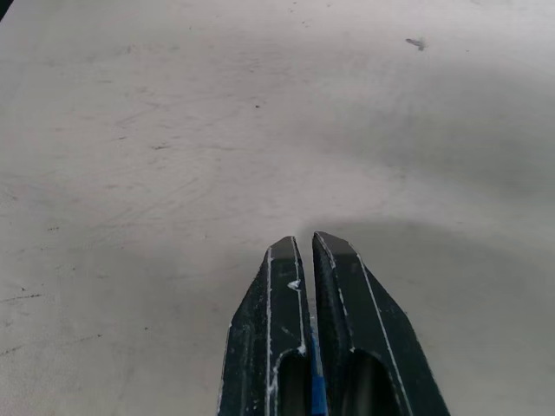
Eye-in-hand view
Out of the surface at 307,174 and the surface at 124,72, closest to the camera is the surface at 307,174.
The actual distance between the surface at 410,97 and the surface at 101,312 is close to 13.4 cm.
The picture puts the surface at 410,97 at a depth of 13.5 cm.
